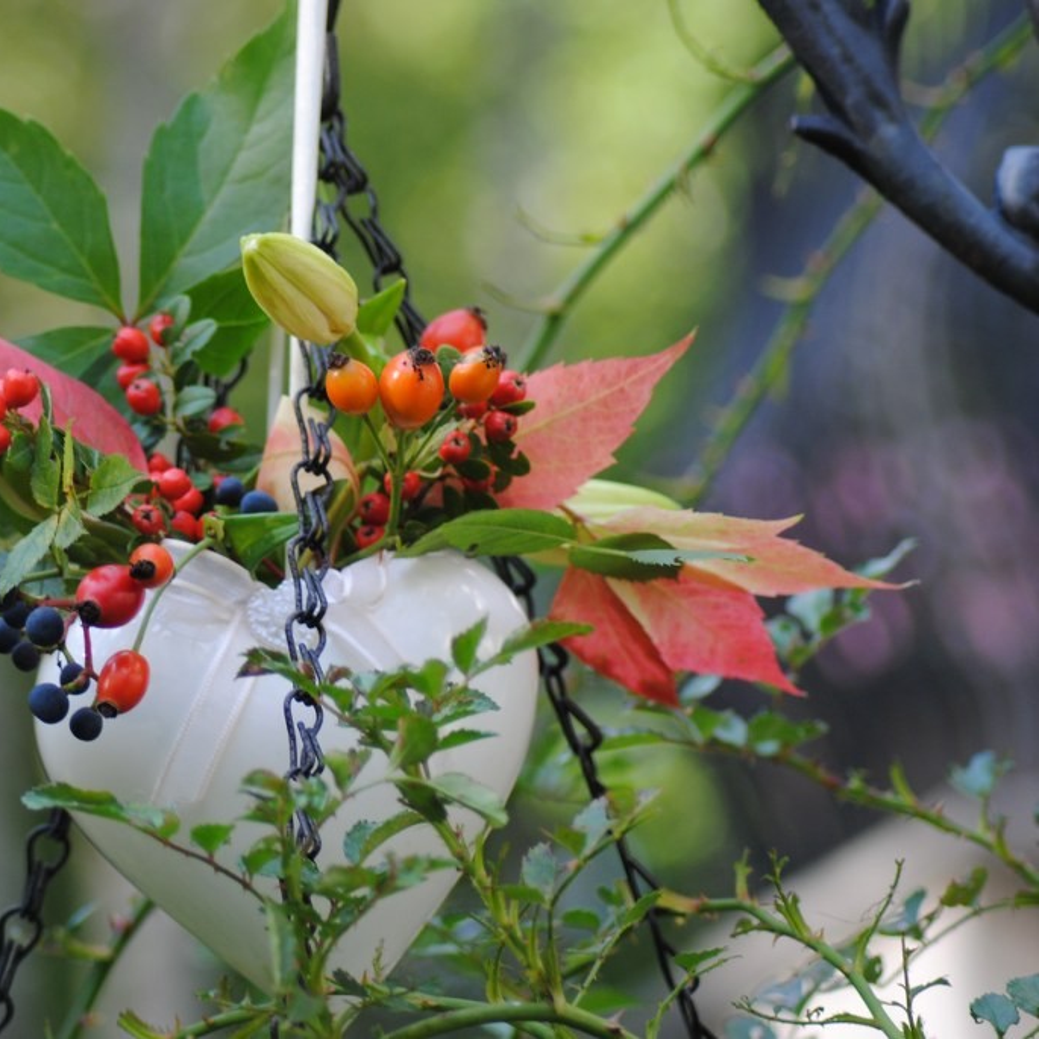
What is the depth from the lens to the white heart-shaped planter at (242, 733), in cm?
154.5
